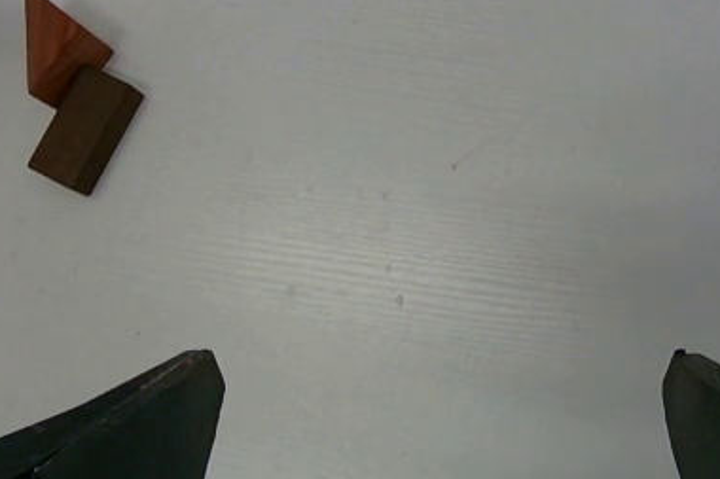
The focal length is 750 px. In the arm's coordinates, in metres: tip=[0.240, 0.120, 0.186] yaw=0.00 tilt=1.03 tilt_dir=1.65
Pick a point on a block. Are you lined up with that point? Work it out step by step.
Block: at (99, 105)
Going straight down, the gripper lands at: (495, 381)
Gap right in the picture ≈ -0.192 m
Gap up in the picture ≈ 0.135 m
Picture right, in the arm's axes = (cos(yaw), sin(yaw)) = (cos(0.00), sin(0.00)) = (1.000, 0.000)
Picture up, in the arm's axes = (-sin(yaw), cos(yaw)) = (0.000, 1.000)
Move = gap right × picture right + gap up × picture up = -0.192 × (1.000, 0.000) + 0.135 × (0.000, 1.000) = (-0.192, 0.135) m
Target = tip + move = (0.240, 0.120) + (-0.192, 0.135) = (0.048, 0.255) m
Distance to move = √((-0.192)² + 0.135²) = 0.235 m
Lined up (within 0.02 m)? 0.235 ≥ 0.02, so no
